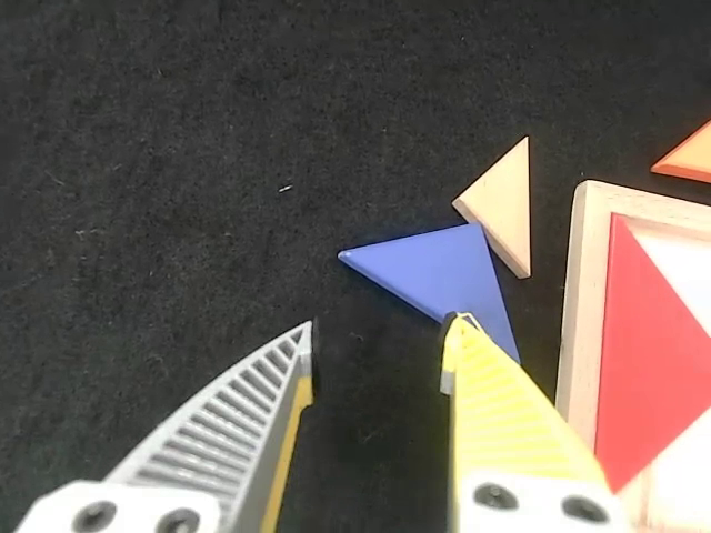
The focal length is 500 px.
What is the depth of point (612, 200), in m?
0.177
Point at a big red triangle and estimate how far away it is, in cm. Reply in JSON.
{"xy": [656, 365], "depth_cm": 16.5}
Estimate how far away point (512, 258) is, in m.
0.167
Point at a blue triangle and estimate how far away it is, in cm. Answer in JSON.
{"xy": [440, 271], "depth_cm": 16.0}
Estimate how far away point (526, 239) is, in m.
0.168
